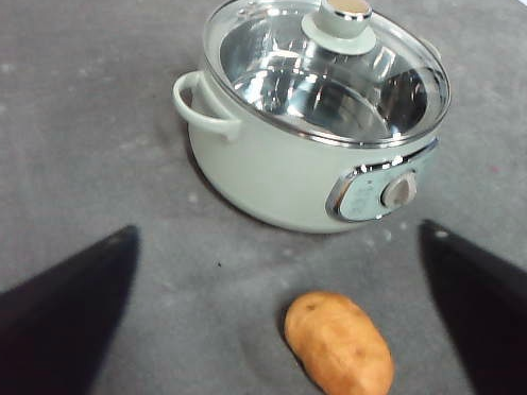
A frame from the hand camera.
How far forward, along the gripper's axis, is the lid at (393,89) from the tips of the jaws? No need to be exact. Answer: About 16 inches
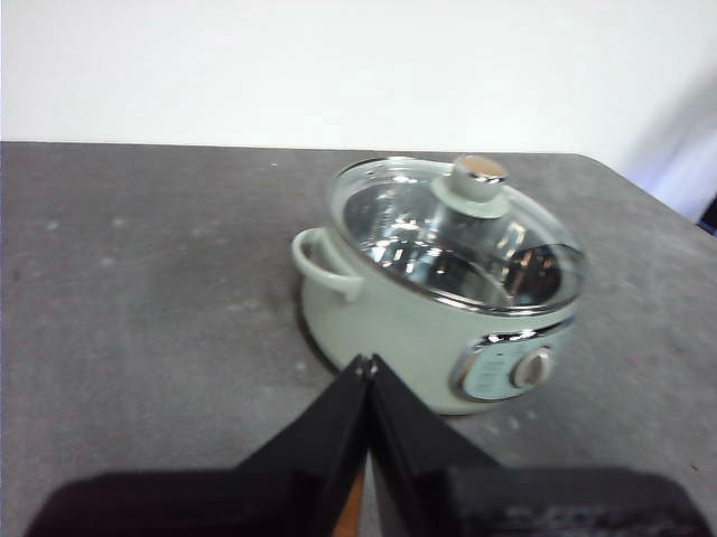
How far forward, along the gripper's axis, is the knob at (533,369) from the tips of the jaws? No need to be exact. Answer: About 9 inches
